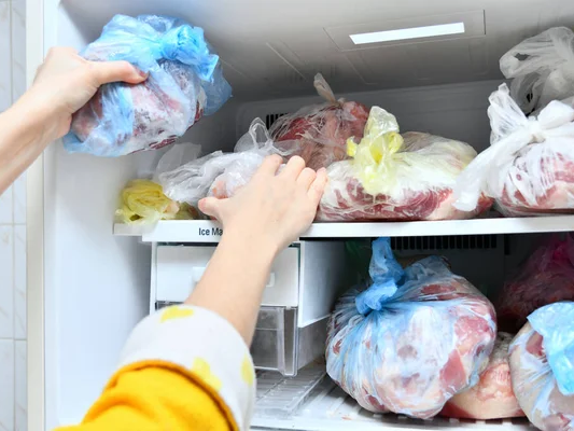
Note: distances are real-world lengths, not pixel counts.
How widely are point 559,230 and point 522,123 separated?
12cm

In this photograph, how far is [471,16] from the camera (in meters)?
0.72

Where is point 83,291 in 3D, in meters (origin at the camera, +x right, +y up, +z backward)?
(-0.26, -0.10, -0.77)

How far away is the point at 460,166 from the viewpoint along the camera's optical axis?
29.0 inches

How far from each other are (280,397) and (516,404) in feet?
1.00

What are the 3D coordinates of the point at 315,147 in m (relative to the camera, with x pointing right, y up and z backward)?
(0.04, 0.10, -0.87)

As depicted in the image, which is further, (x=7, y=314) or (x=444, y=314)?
(x=7, y=314)

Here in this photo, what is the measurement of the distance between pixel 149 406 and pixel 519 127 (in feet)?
1.62

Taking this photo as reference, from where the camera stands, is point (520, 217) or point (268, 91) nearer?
point (520, 217)

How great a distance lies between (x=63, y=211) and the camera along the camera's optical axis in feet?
2.41

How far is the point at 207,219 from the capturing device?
86 cm

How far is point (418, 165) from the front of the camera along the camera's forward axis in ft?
2.35

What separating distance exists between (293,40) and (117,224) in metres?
0.34

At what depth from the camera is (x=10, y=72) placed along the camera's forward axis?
48.3 inches

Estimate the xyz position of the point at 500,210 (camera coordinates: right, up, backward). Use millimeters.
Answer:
(254, 6, -725)

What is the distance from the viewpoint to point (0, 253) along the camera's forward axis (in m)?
1.22

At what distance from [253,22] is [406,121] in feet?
1.35

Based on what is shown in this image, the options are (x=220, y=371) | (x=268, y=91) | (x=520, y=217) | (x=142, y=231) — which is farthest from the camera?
(x=268, y=91)

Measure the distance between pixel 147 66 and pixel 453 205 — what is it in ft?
1.26

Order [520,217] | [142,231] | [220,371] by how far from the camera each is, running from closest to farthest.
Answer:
[220,371] → [520,217] → [142,231]

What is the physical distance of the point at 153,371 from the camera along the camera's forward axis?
0.37 m

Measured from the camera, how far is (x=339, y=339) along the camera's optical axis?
78 centimetres

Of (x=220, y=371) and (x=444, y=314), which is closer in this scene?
(x=220, y=371)
